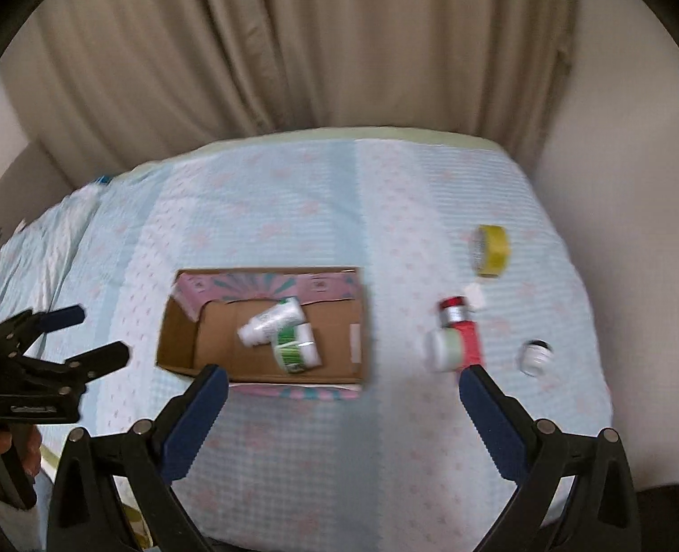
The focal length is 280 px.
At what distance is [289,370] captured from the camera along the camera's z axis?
379 millimetres

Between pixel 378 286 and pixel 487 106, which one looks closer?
pixel 378 286

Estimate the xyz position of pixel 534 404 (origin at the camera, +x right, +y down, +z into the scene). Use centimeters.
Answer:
(33.8, 21.9, 34.8)

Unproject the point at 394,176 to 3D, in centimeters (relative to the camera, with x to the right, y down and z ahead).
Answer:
(13.4, -24.2, 62.9)

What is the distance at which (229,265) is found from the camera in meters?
0.524

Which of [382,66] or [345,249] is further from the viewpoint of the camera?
[382,66]

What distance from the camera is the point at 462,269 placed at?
494mm

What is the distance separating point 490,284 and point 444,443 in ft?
1.003

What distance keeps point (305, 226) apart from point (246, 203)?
171 millimetres

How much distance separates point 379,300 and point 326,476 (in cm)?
30.7

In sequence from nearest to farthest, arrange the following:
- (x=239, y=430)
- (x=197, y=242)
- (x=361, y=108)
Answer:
(x=239, y=430) < (x=197, y=242) < (x=361, y=108)

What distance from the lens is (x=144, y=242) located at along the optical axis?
22.75 inches

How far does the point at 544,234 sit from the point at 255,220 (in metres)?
0.688

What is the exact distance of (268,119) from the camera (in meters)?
0.794

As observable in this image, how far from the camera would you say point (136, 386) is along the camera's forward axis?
394 mm

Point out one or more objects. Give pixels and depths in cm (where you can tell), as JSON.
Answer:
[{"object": "open cardboard box", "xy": [172, 341], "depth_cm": 37.2}, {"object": "small dark-capped bottle", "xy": [535, 357], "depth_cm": 35.4}, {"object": "yellow tape roll", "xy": [490, 251], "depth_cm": 42.7}, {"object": "green-labelled white jar", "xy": [295, 348], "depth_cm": 37.2}, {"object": "silver band", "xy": [456, 314]}, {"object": "white bottle", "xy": [271, 324], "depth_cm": 41.5}]

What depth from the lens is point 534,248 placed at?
0.510 metres

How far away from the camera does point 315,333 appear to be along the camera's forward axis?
443 mm
